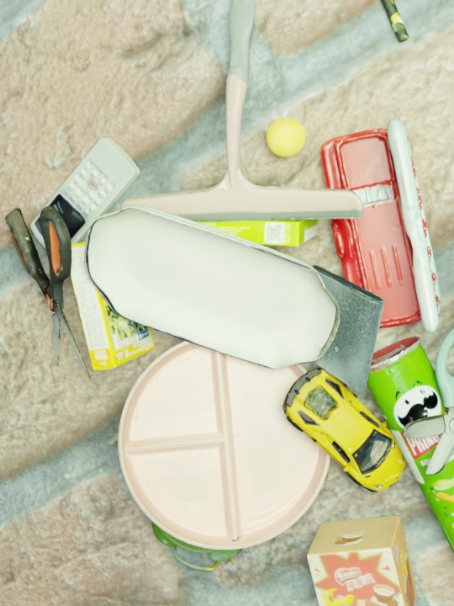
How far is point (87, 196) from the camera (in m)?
0.873
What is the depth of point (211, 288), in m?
0.764
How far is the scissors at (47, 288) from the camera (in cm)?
86.3
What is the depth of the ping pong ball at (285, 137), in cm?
78.9
